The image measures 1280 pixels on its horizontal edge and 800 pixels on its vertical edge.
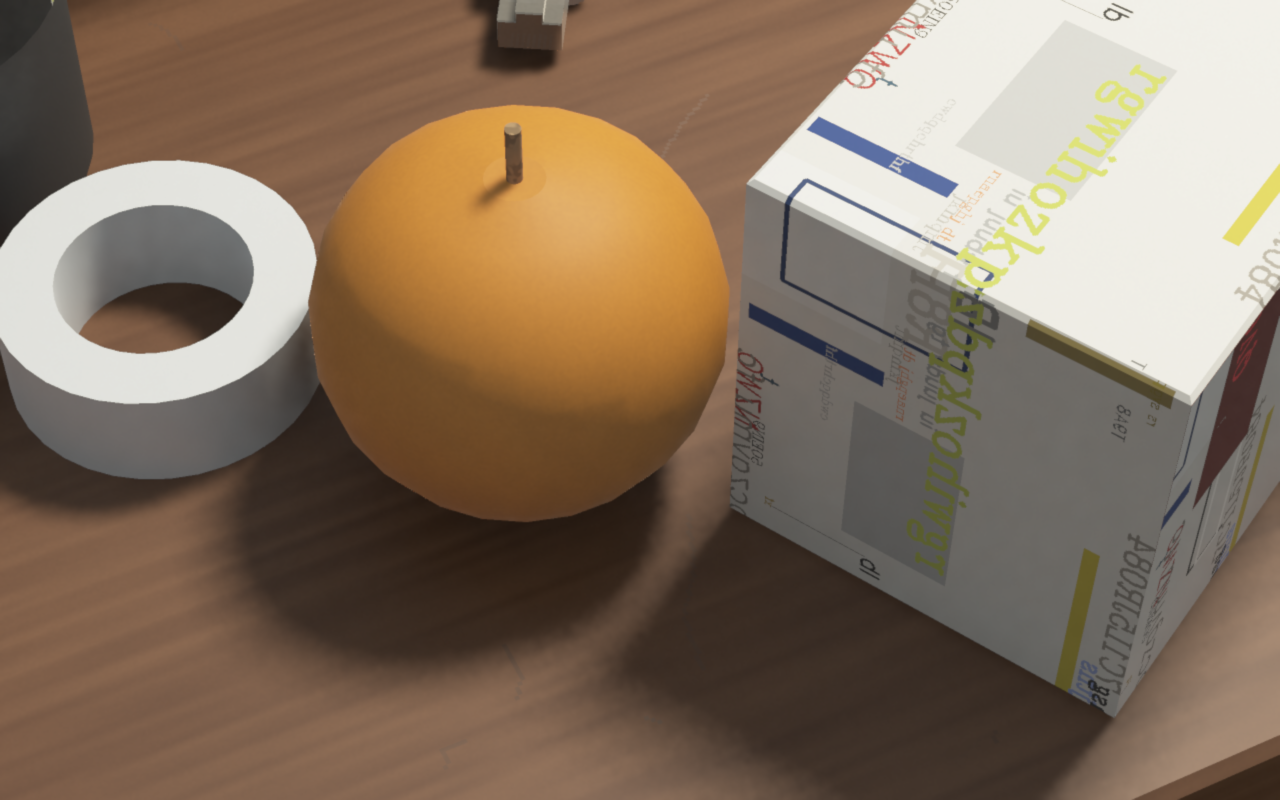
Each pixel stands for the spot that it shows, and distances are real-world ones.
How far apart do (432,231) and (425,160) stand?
14 mm

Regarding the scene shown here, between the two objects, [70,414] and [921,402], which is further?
[70,414]

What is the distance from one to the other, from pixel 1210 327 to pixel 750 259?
6.7 cm

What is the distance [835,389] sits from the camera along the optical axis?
0.41m

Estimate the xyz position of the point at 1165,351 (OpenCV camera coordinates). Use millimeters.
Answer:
(69, -6, 372)

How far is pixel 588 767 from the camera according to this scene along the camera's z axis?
0.42 m

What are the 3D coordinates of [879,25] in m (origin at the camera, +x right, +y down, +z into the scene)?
(0.044, -0.069, 0.520)

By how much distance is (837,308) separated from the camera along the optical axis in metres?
0.40

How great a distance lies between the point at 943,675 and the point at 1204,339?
8.0 centimetres

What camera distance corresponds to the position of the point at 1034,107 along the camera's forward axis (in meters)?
0.40

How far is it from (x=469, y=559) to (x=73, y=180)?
10.5 centimetres

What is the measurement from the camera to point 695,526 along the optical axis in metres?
0.45

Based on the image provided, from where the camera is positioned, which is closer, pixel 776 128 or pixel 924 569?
pixel 924 569

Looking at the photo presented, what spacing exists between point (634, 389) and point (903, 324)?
0.141 ft

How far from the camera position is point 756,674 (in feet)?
1.41

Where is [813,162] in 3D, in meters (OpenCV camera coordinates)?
(0.024, -0.033, 0.393)

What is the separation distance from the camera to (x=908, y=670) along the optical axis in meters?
0.43

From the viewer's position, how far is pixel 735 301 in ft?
1.56

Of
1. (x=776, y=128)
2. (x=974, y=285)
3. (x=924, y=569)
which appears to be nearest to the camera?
(x=974, y=285)

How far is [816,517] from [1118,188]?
0.08m

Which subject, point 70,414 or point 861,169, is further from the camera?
point 70,414

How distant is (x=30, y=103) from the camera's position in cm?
46.6

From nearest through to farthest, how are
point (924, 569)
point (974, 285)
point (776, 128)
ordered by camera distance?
point (974, 285)
point (924, 569)
point (776, 128)
